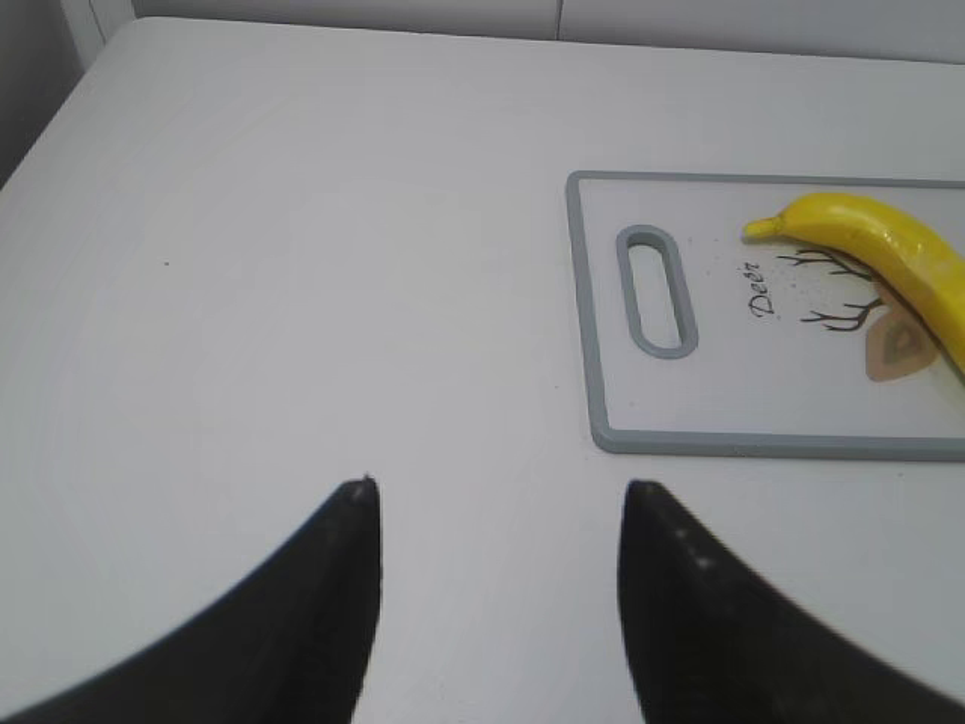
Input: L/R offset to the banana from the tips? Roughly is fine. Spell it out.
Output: Twenty-three centimetres to the right.
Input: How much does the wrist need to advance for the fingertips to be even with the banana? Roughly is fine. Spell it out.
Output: Thirty-six centimetres.
